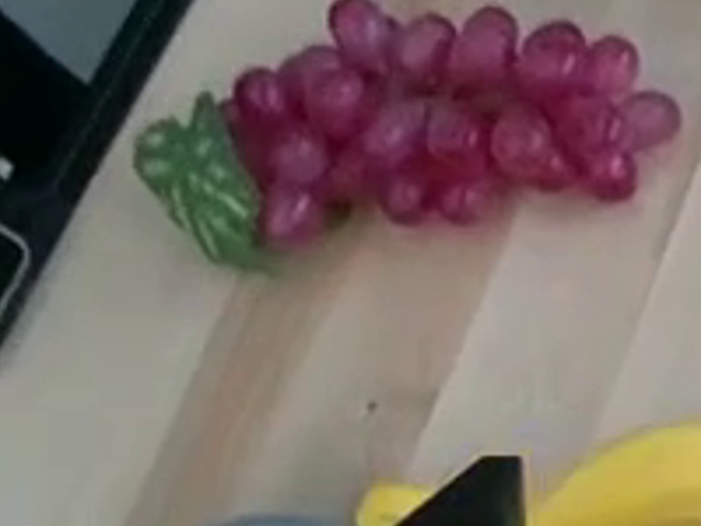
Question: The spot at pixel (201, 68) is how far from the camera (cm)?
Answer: approx. 40.1 centimetres

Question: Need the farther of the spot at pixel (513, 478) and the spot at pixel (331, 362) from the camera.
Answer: the spot at pixel (331, 362)

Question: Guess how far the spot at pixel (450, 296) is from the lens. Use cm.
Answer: approx. 33.8 centimetres

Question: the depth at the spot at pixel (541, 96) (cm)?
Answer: approx. 31.3 centimetres

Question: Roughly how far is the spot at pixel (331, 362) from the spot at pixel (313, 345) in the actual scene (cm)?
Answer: approx. 0.8 centimetres

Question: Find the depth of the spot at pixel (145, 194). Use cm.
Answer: approx. 38.8 centimetres

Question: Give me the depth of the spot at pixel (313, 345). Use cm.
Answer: approx. 34.6 centimetres

